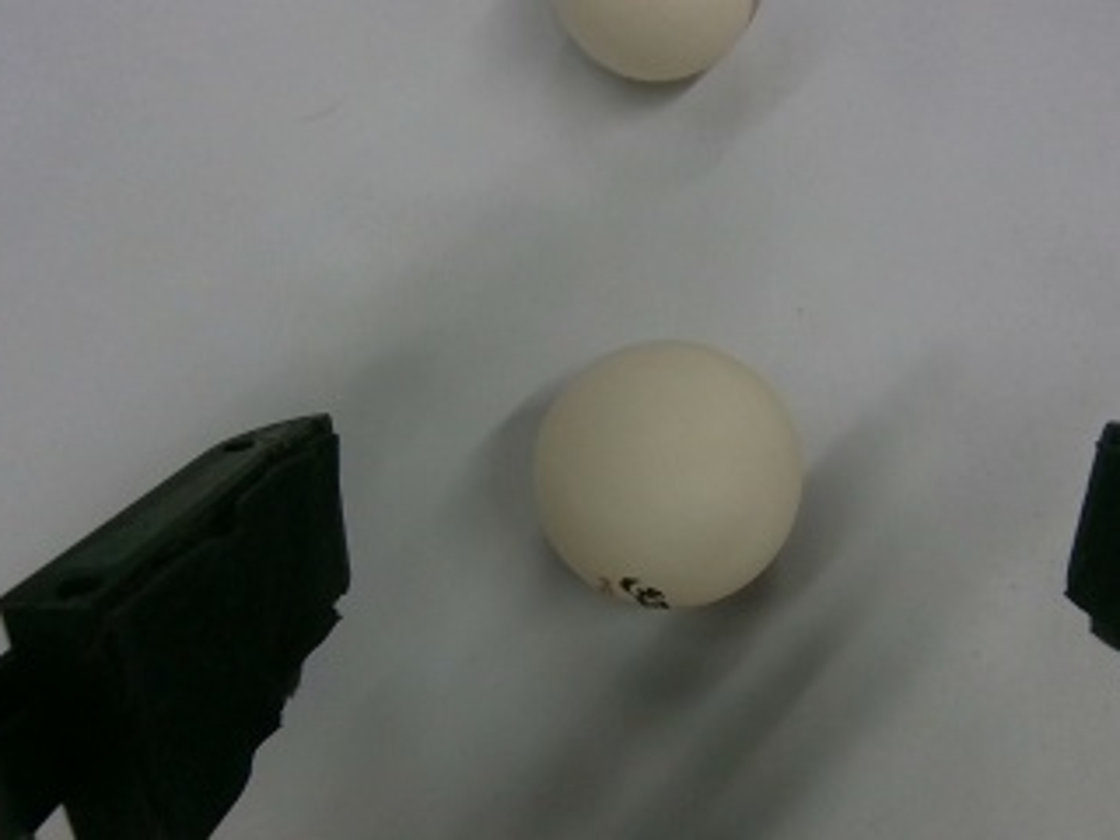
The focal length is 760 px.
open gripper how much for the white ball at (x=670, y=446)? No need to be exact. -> 4 cm
